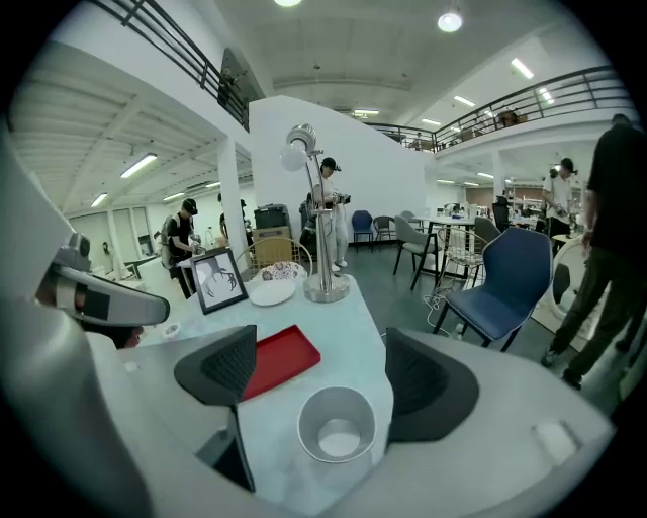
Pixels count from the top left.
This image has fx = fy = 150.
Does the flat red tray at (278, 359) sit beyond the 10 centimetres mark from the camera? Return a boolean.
True
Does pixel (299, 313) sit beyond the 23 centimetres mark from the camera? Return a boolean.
True
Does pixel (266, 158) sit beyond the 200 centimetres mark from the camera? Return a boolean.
True
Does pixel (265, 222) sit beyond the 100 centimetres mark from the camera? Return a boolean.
True
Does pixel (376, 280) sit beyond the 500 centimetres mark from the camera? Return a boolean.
False
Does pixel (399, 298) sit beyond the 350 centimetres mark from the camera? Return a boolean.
False
